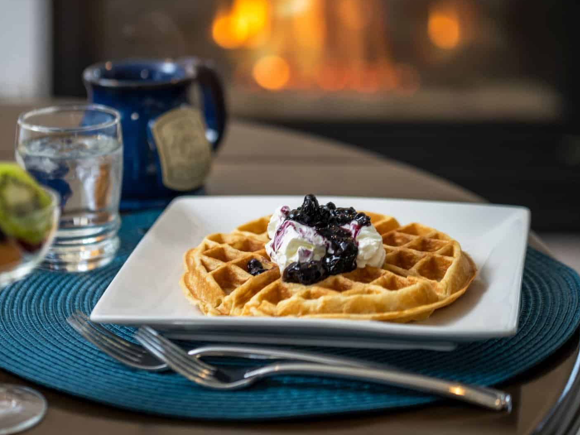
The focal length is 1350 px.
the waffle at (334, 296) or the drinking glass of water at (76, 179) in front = waffle
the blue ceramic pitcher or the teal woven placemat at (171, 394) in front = teal woven placemat
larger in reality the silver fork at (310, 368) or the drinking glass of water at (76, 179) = silver fork
